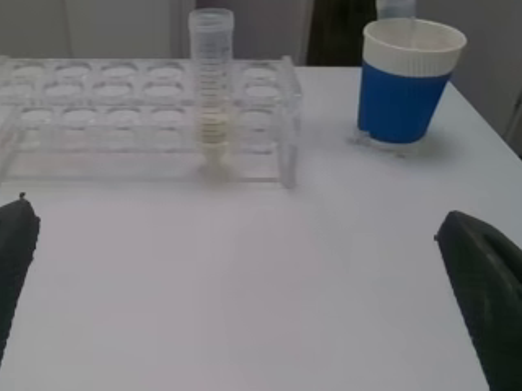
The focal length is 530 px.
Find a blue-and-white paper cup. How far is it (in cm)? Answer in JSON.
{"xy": [420, 62], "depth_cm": 39.8}
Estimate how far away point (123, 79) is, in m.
0.414
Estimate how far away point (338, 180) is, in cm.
41.9
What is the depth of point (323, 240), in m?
0.361
